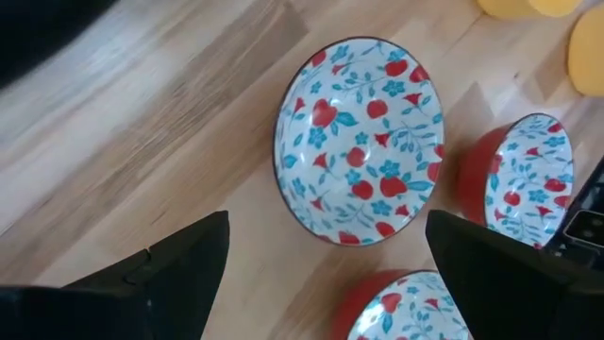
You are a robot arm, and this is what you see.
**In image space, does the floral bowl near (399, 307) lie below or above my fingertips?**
below

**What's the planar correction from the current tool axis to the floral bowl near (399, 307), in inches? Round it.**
right by 3 inches, then down by 6 inches

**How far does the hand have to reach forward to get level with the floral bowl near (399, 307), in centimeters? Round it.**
11 centimeters

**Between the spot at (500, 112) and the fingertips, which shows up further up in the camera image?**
the spot at (500, 112)

